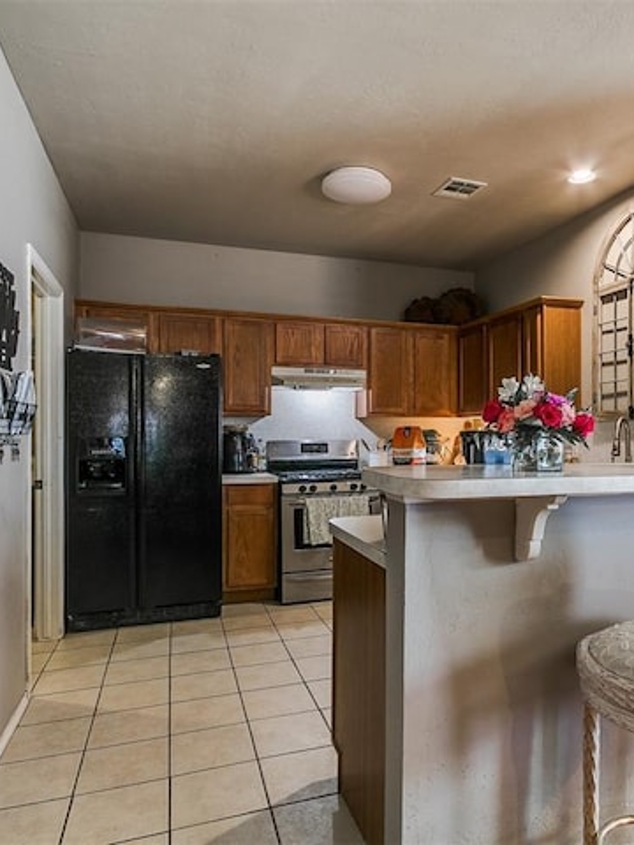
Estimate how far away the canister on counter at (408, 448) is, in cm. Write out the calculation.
Edge pixels: (408, 426), (408, 464)
True size ≈ 15.1 cm
Apparent size = 464 - 426 = 38 px
Focal length ≈ 620 px
Distance from the camera = focal length * true size / apparent size = 620 * 15.1 / 38 = 246.4 cm
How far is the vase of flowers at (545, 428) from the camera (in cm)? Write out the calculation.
Edge pixels: (482, 420), (596, 420)
True size ≈ 32.6 cm
Apparent size = 596 - 482 = 114 px
Distance from the camera = focal length * true size / apparent size = 620 * 32.6 / 114 = 177.3 cm
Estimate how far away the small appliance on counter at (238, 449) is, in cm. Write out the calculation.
Edge pixels: (240, 425), (240, 474)
True size ≈ 39.1 cm
Apparent size = 474 - 425 = 49 px
Distance from the camera = focal length * true size / apparent size = 620 * 39.1 / 49 = 494.7 cm
